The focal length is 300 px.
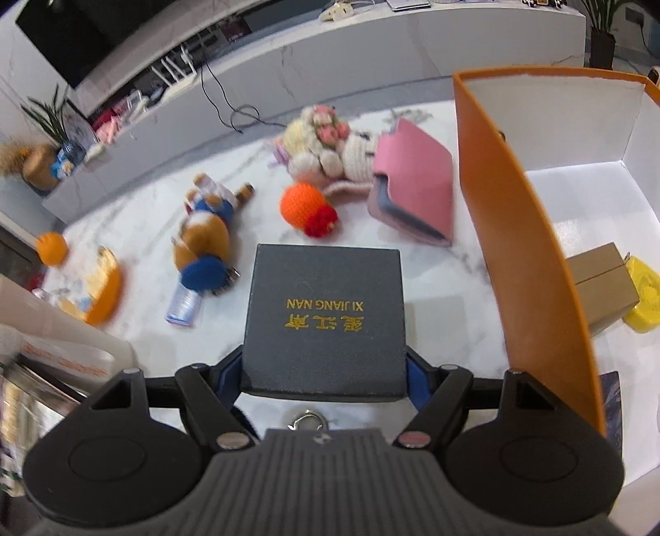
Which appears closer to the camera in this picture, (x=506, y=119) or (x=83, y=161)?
(x=506, y=119)

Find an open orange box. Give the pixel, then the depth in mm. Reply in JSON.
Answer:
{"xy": [516, 206], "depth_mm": 127}

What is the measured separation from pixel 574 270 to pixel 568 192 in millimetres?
130

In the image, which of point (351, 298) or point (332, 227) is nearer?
point (351, 298)

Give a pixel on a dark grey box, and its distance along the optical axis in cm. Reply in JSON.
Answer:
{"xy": [326, 313], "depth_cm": 12.1}

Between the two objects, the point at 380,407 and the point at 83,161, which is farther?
the point at 83,161

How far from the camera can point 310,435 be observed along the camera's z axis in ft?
0.190

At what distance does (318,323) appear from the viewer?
0.390 feet

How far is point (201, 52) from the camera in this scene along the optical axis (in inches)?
41.17

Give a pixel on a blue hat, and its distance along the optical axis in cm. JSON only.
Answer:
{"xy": [204, 274], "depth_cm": 26.7}

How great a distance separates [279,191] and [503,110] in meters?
0.246

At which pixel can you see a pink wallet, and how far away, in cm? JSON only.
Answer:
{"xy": [413, 185], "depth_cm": 22.0}

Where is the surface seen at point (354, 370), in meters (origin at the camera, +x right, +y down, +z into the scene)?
(0.011, 0.035, 0.111)

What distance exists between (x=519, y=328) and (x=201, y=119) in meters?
1.430

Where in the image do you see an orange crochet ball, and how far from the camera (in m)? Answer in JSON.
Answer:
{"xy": [301, 204], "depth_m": 0.259}

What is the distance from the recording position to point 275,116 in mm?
1187

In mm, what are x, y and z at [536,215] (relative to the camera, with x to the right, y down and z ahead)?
(89, -26, 105)

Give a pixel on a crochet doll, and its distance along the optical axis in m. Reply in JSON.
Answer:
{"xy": [326, 152], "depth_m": 0.256}

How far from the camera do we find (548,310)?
4.21 inches

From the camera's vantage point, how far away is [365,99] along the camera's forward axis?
1.038 metres

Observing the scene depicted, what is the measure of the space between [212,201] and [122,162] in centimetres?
156.1

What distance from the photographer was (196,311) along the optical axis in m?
0.301

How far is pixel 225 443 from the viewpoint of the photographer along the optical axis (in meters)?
0.054
